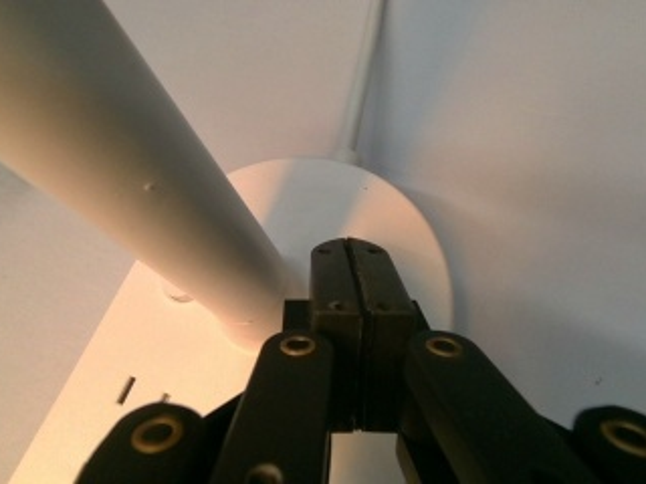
(1) does the spot at pixel column 227, row 337 sit further than 0.2 m away from the lens
True or false?
Solution: false
(2) How much distance lies between the spot at pixel column 202, row 117 and the spot at pixel column 277, row 99, point to point?
Solution: around 0.037 m
(3) Depth estimate for the spot at pixel column 491, row 150, please.
Solution: around 0.162 m
(4) How far does the camera sit from the spot at pixel column 120, row 253?
Solution: around 0.178 m
(5) the depth at the spot at pixel column 406, row 152?
Solution: around 0.170 m
(6) Is the spot at pixel column 202, row 117 nearer to the camera than the spot at pixel column 51, row 390, or the other way round?
Solution: the spot at pixel column 51, row 390
(7) What is the true 3D distance from the spot at pixel column 120, row 253 to the spot at pixel column 51, row 390?
Solution: around 0.057 m
